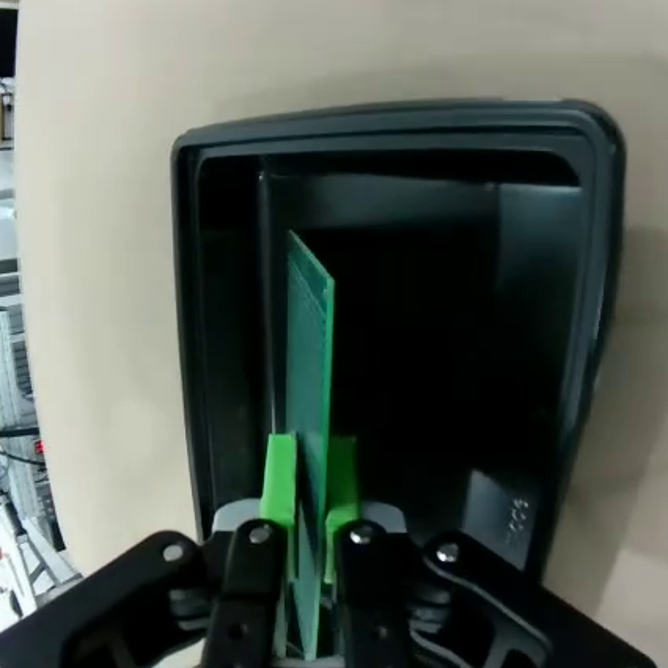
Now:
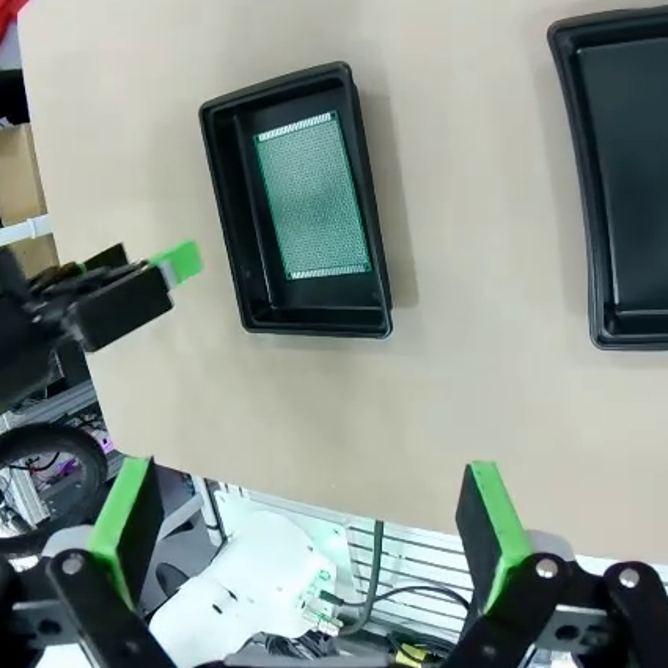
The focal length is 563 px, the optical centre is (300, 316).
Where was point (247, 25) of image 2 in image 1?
out of view
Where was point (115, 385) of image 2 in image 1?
[68, 491]
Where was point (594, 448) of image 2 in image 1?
out of view
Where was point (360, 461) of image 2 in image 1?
out of view
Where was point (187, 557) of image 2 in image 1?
hidden
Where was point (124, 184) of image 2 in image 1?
[89, 231]
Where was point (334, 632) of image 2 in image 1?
out of view
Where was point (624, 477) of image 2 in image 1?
out of view
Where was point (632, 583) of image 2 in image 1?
on the gripper
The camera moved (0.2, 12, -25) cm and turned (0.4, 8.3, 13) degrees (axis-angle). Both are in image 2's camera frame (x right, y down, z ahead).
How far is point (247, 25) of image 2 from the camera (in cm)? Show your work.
In image 1: out of view, so can't triangulate
Depth ≈ 40.2 cm
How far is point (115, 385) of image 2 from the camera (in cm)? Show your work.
In image 1: (68, 491)
Lens distortion: too large to triangulate
Depth ≈ 66.6 cm
